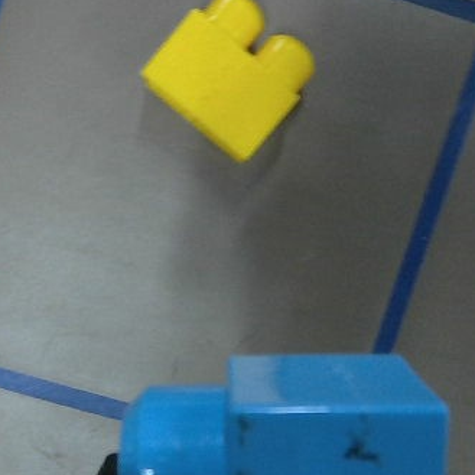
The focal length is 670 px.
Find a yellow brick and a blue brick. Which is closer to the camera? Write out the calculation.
Yellow brick: pixel (230, 77), depth ≈ 30.2 cm
Blue brick: pixel (321, 469), depth ≈ 11.6 cm
Compare the depths: 11.6 < 30.2
Closer to the camera: blue brick
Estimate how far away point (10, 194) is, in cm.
33.4
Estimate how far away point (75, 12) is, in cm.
32.9
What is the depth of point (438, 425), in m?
0.118
